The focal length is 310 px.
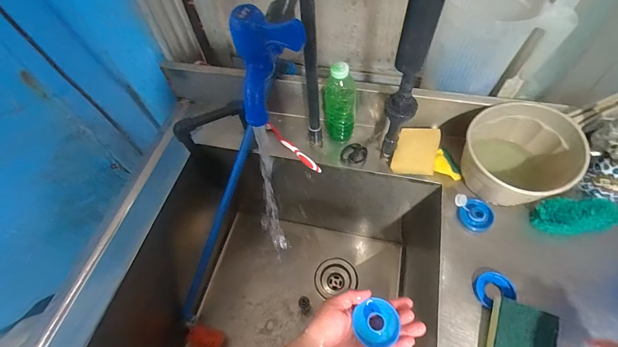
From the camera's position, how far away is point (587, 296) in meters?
0.470

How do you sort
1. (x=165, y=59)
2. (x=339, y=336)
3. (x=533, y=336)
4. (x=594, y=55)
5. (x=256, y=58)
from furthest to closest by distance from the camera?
1. (x=165, y=59)
2. (x=594, y=55)
3. (x=533, y=336)
4. (x=339, y=336)
5. (x=256, y=58)

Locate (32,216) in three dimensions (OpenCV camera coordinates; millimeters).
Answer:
(-610, 95, 674)

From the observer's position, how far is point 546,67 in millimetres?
569

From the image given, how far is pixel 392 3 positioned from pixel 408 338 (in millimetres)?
565

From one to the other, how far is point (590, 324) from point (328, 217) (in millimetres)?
559

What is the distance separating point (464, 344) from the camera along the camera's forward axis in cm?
44.6

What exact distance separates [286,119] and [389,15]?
0.992 ft

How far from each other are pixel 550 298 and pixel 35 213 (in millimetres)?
1009

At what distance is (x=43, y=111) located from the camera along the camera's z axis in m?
0.635

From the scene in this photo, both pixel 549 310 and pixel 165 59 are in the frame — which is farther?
pixel 165 59

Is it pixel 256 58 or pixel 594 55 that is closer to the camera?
pixel 256 58

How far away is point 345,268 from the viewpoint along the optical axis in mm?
871

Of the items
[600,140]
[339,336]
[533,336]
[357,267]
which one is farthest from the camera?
[357,267]

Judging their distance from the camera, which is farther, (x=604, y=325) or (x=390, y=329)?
(x=604, y=325)

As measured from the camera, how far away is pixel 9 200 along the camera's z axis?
633 millimetres

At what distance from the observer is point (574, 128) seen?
494mm

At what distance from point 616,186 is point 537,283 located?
21.4 centimetres

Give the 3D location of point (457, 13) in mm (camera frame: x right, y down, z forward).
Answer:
(231, -249, 477)

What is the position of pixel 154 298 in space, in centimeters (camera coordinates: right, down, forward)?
(-37.2, 30.2, 73.4)

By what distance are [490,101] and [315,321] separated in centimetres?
48.0

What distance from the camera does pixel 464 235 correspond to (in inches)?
21.08

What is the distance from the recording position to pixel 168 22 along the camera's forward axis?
696mm
